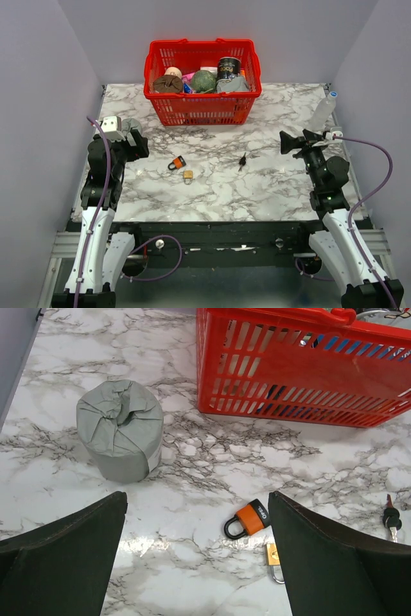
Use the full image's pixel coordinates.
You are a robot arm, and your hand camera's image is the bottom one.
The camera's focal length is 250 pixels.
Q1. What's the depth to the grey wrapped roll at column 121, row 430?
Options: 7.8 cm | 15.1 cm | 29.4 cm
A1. 29.4 cm

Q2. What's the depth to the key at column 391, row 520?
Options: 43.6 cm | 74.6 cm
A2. 43.6 cm

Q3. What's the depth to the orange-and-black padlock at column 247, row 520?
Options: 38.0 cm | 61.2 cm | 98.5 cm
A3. 38.0 cm

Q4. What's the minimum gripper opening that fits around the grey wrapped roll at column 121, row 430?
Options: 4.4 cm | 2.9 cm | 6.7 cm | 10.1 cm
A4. 10.1 cm

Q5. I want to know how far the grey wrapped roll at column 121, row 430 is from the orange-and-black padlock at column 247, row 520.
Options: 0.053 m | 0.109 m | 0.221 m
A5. 0.221 m

